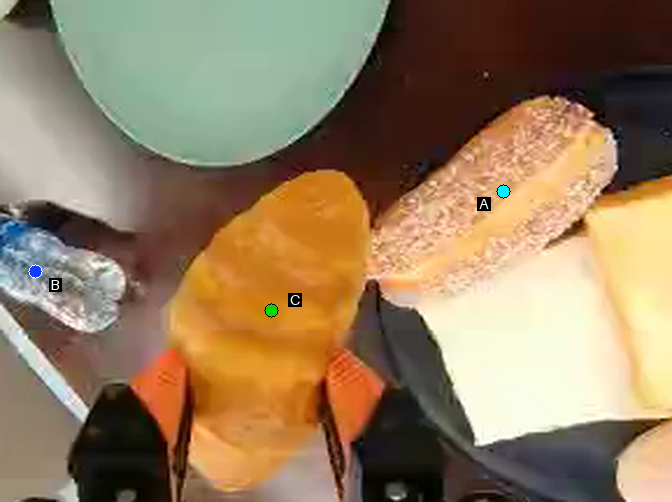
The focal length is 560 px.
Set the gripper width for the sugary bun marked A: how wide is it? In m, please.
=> 0.061 metres
